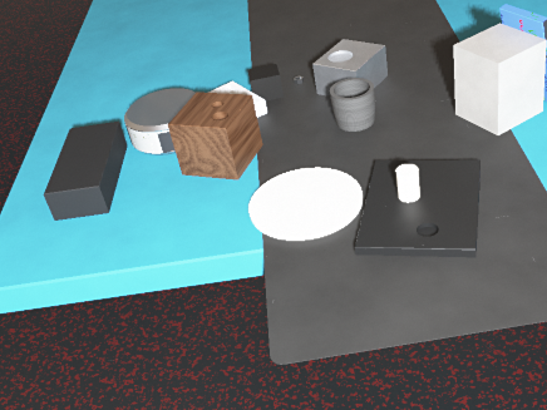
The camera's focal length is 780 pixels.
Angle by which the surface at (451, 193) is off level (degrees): 0 degrees
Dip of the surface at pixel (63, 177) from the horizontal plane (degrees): 0 degrees
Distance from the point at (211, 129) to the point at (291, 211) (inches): 4 inches
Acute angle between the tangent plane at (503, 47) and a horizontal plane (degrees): 0 degrees
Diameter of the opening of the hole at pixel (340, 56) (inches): 1 inch
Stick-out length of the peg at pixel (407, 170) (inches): 1 inch
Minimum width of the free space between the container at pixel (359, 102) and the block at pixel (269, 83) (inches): 3 inches
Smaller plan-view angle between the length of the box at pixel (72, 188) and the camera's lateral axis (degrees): 90 degrees
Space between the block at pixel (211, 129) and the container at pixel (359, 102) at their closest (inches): 3 inches
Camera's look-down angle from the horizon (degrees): 36 degrees
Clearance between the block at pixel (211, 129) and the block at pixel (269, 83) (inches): 3 inches
